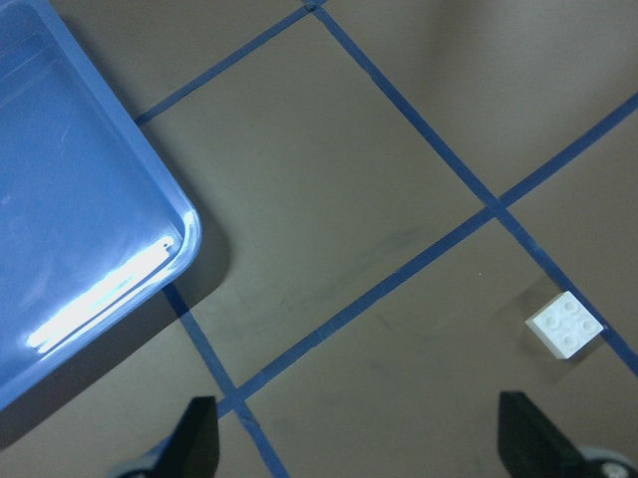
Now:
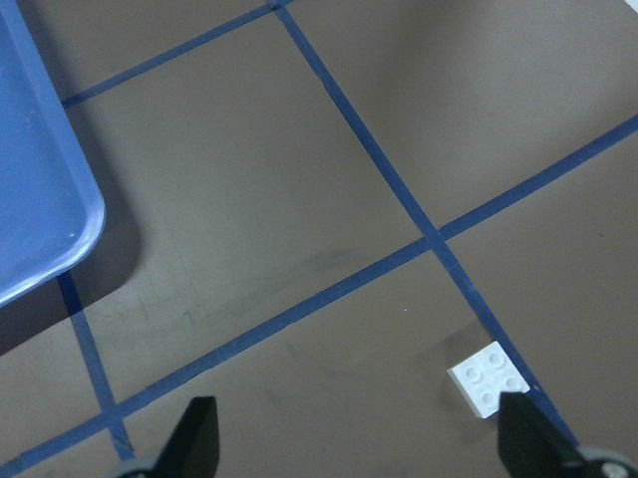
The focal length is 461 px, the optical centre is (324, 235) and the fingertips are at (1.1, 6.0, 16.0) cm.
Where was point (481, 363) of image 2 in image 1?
[558, 312]
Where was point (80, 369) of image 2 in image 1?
[198, 362]
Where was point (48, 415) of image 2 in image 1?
[177, 406]
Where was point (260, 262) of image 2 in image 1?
[341, 249]
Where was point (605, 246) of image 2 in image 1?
out of view
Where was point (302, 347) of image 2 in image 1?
[392, 318]
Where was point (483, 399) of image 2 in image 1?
[564, 342]
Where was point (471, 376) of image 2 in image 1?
[550, 324]
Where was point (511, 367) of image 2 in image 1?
[585, 312]
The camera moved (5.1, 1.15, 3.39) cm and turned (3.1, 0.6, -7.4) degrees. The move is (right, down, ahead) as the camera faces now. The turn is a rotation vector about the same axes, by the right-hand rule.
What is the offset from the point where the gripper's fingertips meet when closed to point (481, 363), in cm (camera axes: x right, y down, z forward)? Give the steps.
Match in image 1: (558, 312)
Lens distortion: small
Corrected for the turn = (558, 312) rotated by (-3.1, -0.6, 7.4) degrees = (541, 367)
Shift in x = 541 − 481 = 60 px
Pixels from centre = 541 − 324 = 217 px
Depth = (focal length × move right − pixels from centre × move ahead) / shift = (461 × 5.1 − 217 × 3.39) / 60 = (2351.1 − 735.63) / 60 = 1615.47 / 60 = 26.9 cm
Right of the camera = (x − centre x) × depth / focal length = (481 − 324) × 26.9 / 461 = 9.2 cm
Down from the camera = (y − centre y) × depth / focal length = (363 − 235) × 26.9 / 461 = 7.5 cm
Offset = (right, down, depth) − fingertips = (9.2, 7.5, 26.9) − (1.1, 6.0, 16.0) = (8.1, 1.5, 10.9) cm
Between the fingers? no
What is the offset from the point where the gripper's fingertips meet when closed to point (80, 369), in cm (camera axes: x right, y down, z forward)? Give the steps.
Match in image 1: (198, 362)
Lens distortion: small
Corrected for the turn = (198, 362) rotated by (-3.1, -0.6, 7.4) degrees = (174, 372)
Shift in x = 174 − 80 = 94 px
Pixels from centre = 174 − 324 = -150 px
Depth = (focal length × move right − pixels from centre × move ahead) / shift = (461 × 5.1 − (-150) × 3.39) / 94 = (2351.1 − (-508.5)) / 94 = 2859.6 / 94 = 30.4 cm
Right of the camera = (x − centre x) × depth / focal length = (80 − 324) × 30.4 / 461 = -16.1 cm
Down from the camera = (y − centre y) × depth / focal length = (369 − 235) × 30.4 / 461 = 8.8 cm
Offset = (right, down, depth) − fingertips = (-16.1, 8.8, 30.4) − (1.1, 6.0, 16.0) = (-17.2, 2.8, 14.4) cm
Between the fingers? no
